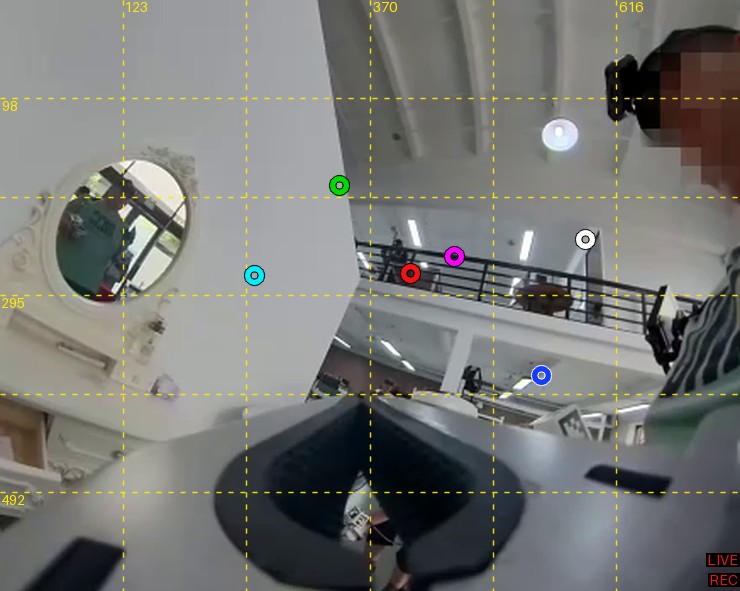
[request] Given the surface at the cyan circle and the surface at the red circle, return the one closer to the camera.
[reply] Looks like the surface at the cyan circle.
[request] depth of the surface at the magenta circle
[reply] Somewhere near 4.17m.
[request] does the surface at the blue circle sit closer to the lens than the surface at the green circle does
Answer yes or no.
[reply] no
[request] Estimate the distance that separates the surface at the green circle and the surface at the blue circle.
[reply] My estimate is 4.38m.
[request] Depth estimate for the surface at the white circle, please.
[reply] 4.25m from the camera.
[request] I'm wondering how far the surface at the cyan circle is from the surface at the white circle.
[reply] approx 5.85m
